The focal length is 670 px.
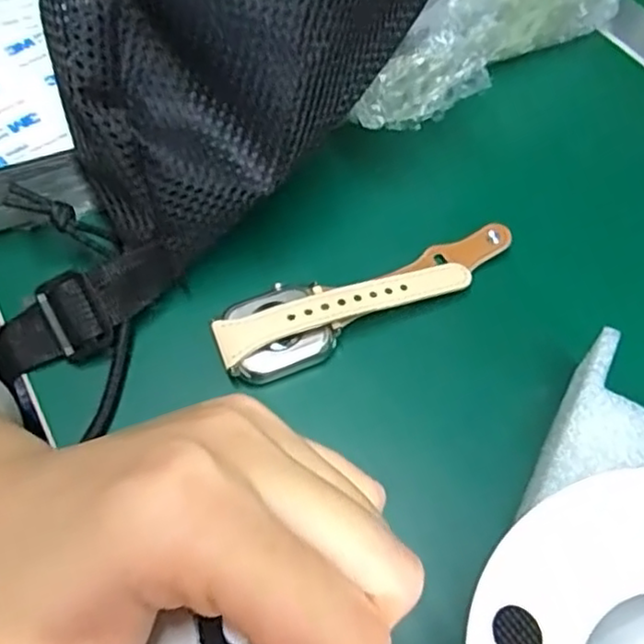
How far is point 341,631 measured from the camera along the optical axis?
0.107 metres

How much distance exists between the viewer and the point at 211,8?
0.220 m

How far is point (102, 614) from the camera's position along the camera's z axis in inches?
4.20

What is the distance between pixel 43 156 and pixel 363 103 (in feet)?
0.424

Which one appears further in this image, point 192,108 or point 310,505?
point 192,108

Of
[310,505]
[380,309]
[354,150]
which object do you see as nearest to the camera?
[310,505]

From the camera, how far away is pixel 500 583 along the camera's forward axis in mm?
129

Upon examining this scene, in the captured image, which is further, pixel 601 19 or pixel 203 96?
pixel 601 19

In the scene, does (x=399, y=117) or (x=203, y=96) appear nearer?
(x=203, y=96)

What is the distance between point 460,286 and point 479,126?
0.451 ft

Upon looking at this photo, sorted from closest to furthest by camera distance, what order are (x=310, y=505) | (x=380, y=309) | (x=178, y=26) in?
(x=310, y=505), (x=178, y=26), (x=380, y=309)

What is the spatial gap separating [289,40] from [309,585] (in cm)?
18.6

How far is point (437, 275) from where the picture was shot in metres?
0.273

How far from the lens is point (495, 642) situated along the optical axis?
0.425 ft

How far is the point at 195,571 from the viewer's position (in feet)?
0.337

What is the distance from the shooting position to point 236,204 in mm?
255

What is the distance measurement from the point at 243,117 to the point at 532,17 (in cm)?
17.7

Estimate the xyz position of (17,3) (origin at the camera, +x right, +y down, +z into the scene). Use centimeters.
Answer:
(-13.8, -14.6, 30.8)

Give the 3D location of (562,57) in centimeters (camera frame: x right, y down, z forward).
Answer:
(13.6, -15.0, 36.4)

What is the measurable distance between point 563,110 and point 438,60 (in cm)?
11.9

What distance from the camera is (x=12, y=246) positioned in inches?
11.57

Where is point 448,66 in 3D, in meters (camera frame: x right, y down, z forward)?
(0.055, -0.112, 0.285)

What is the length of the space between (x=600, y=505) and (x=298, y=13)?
18.6cm
